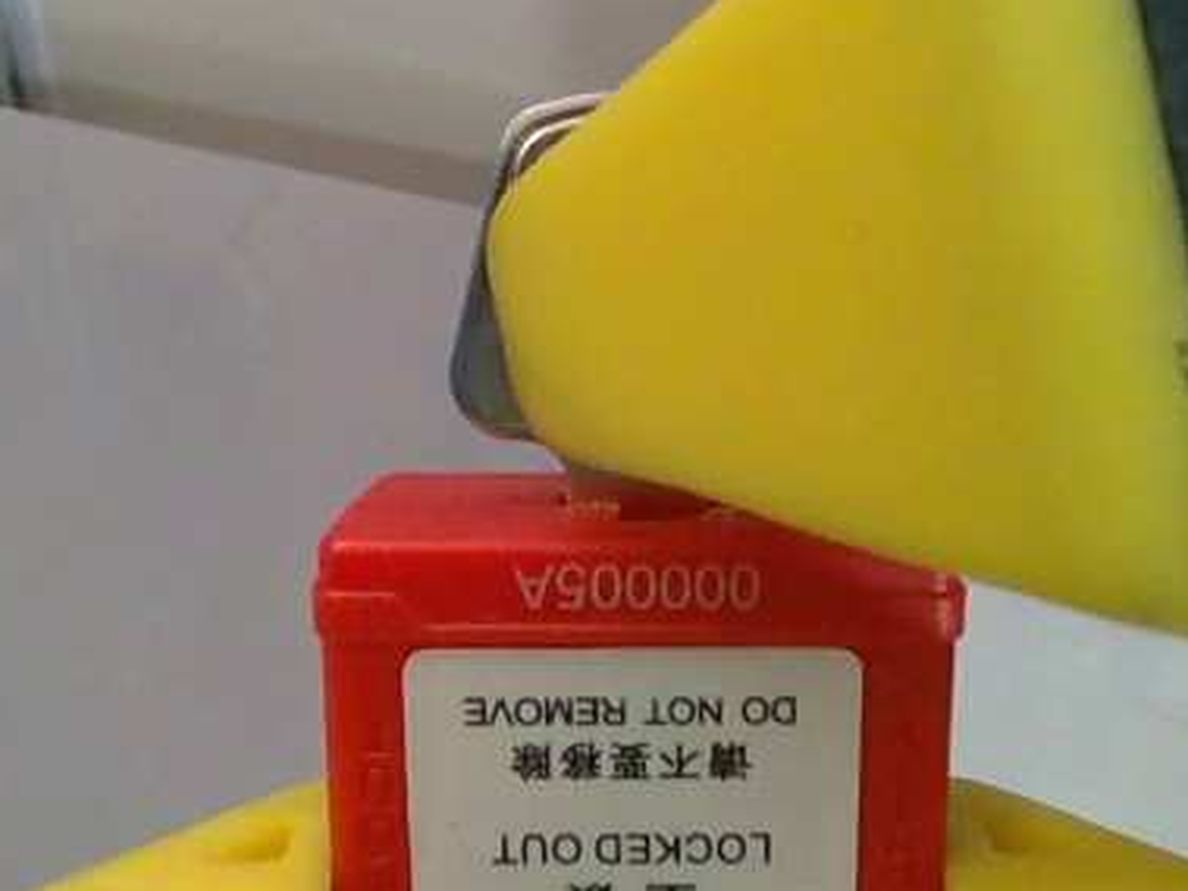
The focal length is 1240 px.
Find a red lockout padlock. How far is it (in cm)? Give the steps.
Location: (637, 732)
Opposite edges: (333, 810), (945, 810)
Size in pixels = 945 − 333 = 612 px
Physical size ≈ 3.6 cm
Depth = focal length × physical size ÷ size in pixels = 1240 × 3.6 ÷ 612 = 7.3 cm
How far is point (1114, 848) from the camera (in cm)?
7.8
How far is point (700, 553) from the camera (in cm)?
7.2
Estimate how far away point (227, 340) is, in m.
0.44
